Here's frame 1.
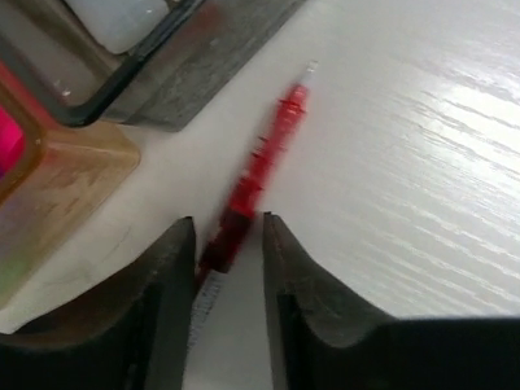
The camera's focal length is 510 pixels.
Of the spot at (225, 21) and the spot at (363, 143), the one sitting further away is the spot at (363, 143).
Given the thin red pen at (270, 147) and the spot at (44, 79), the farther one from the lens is the thin red pen at (270, 147).
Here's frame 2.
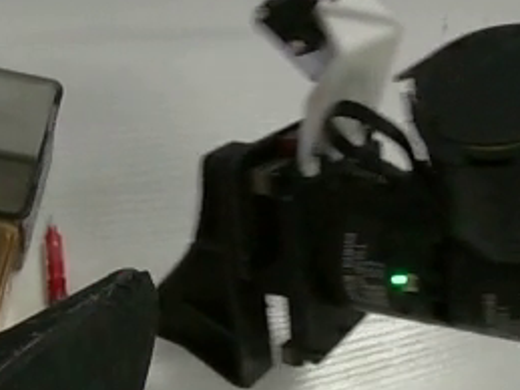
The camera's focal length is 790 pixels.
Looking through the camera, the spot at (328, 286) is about 31.5 cm away.
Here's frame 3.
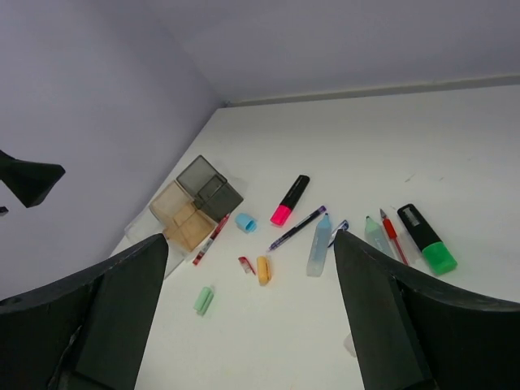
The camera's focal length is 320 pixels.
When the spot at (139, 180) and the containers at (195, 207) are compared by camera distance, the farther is the spot at (139, 180).
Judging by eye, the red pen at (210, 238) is 63.1 cm from the camera.
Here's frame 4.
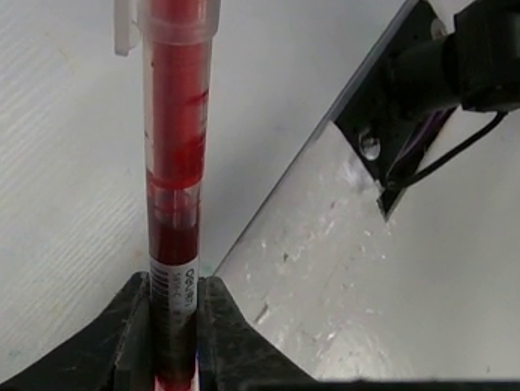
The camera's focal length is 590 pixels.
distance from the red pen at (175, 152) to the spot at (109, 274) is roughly 27.2 cm
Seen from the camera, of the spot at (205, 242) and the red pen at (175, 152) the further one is the spot at (205, 242).
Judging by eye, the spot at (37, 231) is 33.1 cm from the camera.
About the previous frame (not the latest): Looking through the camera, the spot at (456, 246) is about 38.0 cm away.
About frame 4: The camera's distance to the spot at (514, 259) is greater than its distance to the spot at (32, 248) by 38.0 cm.
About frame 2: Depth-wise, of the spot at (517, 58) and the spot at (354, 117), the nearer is the spot at (517, 58).
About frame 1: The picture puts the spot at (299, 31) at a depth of 15.1 cm.
